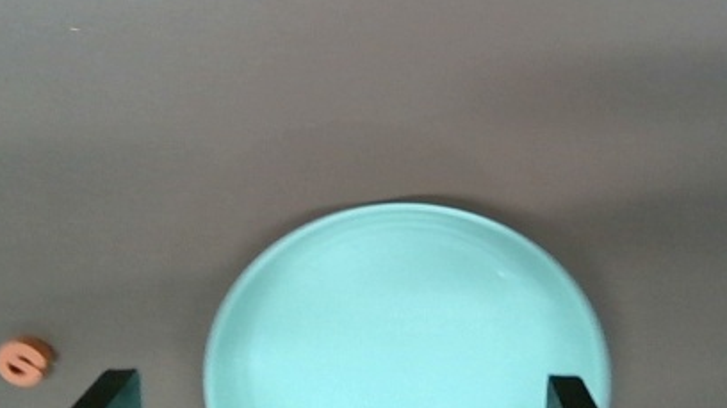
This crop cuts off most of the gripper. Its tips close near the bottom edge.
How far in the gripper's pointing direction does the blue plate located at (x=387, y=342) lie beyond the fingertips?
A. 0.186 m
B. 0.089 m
A
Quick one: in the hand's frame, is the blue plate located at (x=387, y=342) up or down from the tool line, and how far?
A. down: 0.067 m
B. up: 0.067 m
A
